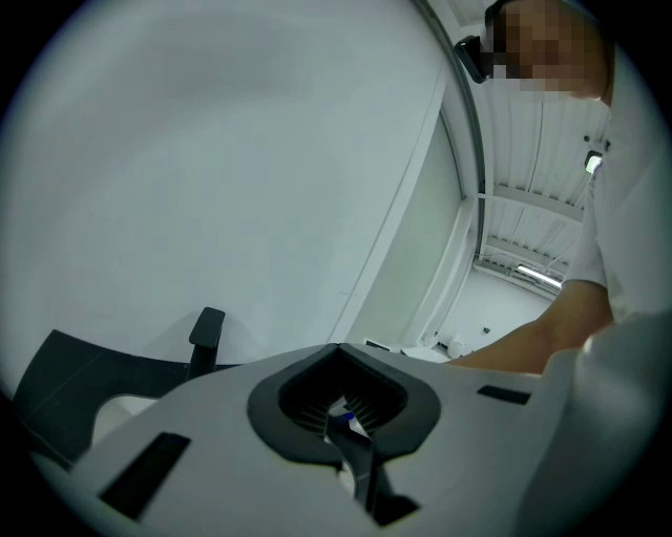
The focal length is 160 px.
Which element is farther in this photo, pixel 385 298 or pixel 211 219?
pixel 385 298

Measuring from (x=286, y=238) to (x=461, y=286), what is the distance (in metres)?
4.164

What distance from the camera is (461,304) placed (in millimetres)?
3807

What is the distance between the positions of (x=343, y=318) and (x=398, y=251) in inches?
25.71

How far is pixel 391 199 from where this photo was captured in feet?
1.616

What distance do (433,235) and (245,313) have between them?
1581 millimetres

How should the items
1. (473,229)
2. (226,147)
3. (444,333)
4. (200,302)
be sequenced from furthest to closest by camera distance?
1. (444,333)
2. (473,229)
3. (200,302)
4. (226,147)

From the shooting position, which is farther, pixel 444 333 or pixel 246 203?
pixel 444 333

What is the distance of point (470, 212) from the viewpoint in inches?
66.27

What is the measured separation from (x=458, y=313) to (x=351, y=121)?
5176 mm

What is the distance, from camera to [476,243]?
2946 mm

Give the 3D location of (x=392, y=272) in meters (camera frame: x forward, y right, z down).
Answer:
(1.031, 0.374, 0.025)

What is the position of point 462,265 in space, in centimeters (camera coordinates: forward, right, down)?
(253.6, 238.1, -4.9)

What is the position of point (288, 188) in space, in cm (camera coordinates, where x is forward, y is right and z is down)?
(29.0, -9.6, -16.1)

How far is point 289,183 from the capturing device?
28.7 centimetres

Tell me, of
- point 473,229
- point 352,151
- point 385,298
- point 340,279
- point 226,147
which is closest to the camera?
point 226,147

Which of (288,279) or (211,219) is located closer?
(211,219)

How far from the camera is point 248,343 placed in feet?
1.119

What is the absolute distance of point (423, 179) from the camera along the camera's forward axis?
93.0cm

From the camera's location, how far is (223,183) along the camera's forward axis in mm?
215

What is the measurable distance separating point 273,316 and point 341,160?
16.27 inches

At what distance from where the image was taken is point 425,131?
495 millimetres

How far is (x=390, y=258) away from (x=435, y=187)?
782mm
